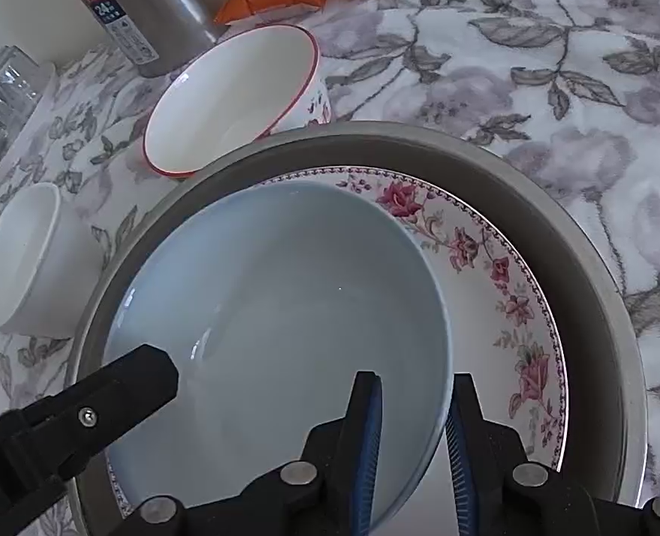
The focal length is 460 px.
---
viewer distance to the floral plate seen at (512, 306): 14 centimeters
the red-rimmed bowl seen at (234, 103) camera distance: 30 centimeters
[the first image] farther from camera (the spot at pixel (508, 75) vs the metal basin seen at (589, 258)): The spot at pixel (508, 75)
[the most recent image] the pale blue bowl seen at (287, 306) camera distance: 17 centimeters
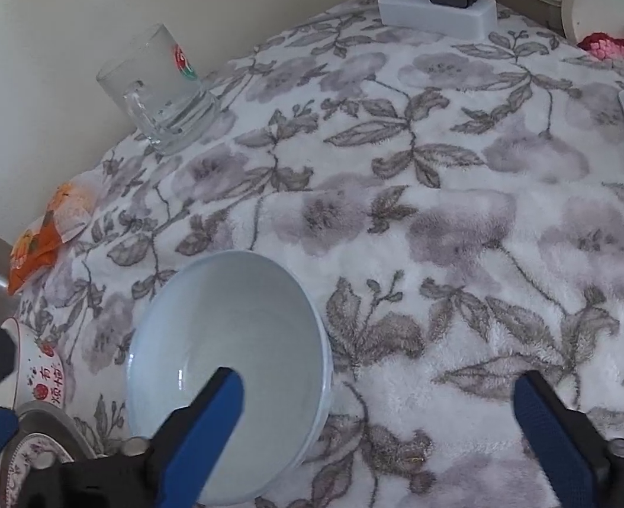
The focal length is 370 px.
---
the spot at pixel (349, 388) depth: 17 centimeters
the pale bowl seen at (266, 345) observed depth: 18 centimeters
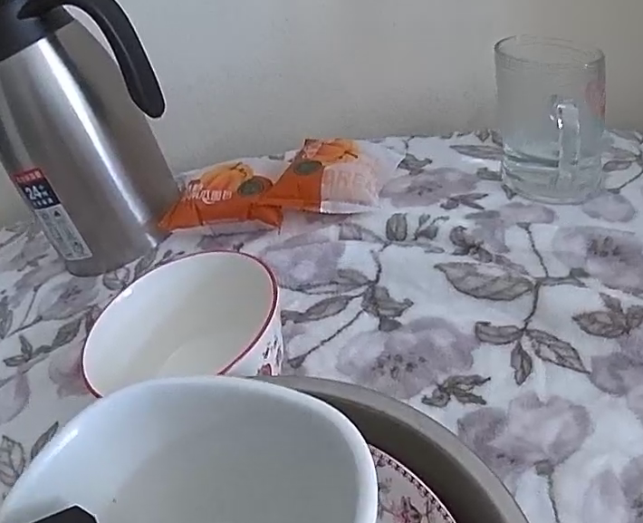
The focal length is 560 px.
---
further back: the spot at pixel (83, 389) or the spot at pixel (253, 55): The spot at pixel (253, 55)
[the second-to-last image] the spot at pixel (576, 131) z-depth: 19 centimeters
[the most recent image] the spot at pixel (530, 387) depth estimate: 27 centimeters
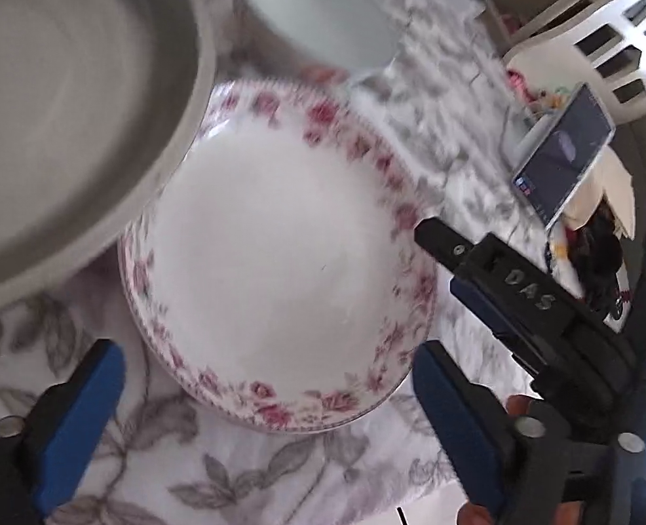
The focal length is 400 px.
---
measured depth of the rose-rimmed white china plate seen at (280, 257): 21 centimeters
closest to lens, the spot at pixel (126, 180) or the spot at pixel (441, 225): The spot at pixel (126, 180)
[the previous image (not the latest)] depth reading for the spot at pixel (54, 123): 40 centimeters
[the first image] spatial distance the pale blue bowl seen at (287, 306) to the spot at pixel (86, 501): 13 centimeters
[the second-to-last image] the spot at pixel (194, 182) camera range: 46 centimeters
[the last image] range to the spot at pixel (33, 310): 14 centimeters
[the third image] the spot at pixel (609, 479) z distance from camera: 22 centimeters
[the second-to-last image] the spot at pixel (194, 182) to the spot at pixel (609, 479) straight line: 37 centimeters
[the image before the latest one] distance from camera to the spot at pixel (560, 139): 36 centimeters
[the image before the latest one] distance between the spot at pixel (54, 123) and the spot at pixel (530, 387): 38 centimeters
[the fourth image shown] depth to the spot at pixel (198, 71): 14 centimeters
